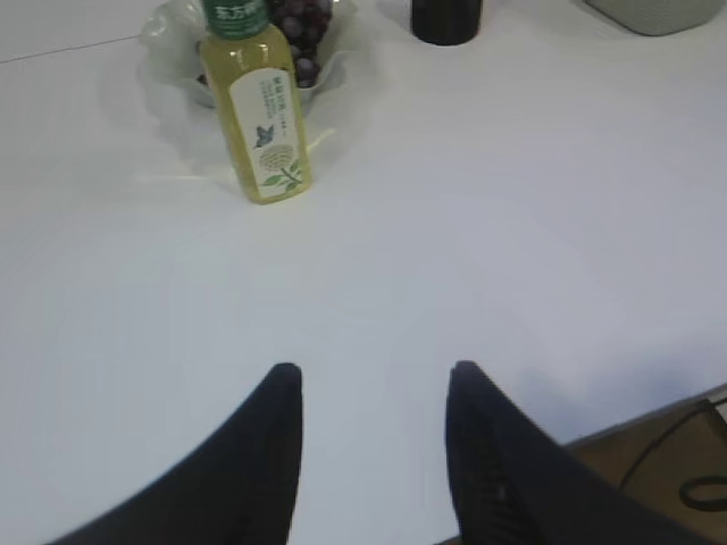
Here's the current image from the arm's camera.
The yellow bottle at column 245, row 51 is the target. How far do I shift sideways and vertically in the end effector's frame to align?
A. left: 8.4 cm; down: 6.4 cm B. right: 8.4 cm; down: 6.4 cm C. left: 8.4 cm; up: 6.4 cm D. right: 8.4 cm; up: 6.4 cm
C.
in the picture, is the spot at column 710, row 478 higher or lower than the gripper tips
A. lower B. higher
A.
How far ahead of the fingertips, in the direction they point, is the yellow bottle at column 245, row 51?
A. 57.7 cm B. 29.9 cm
B.
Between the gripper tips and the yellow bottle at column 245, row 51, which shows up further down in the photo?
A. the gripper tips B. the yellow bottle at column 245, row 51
A.
